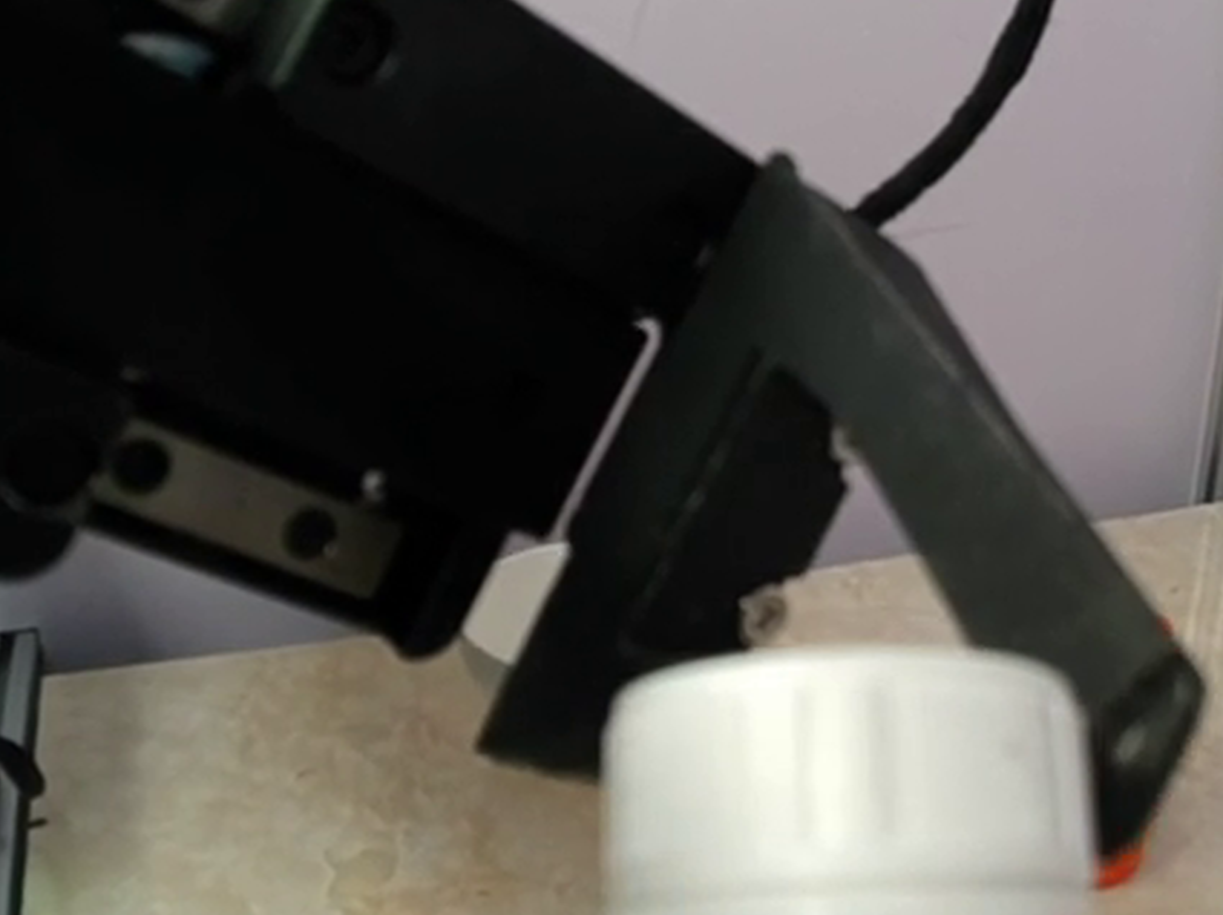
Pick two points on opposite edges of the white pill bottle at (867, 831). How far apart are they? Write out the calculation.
True size ≈ 2.7 cm
Endpoints: (608, 831), (1089, 831)
Apparent size = 1089 − 608 = 481 px
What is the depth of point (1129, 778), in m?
0.093
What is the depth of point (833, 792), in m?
0.073
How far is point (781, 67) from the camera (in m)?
0.766
